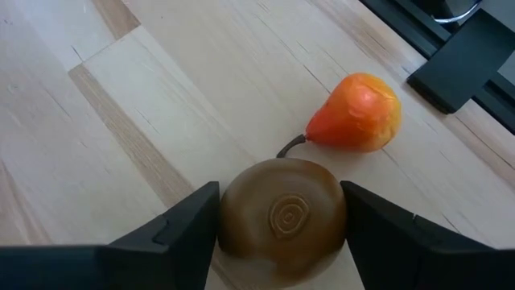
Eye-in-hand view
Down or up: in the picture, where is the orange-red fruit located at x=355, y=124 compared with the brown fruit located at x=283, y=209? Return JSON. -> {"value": "up"}
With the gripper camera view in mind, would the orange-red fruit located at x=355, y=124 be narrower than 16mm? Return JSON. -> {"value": false}
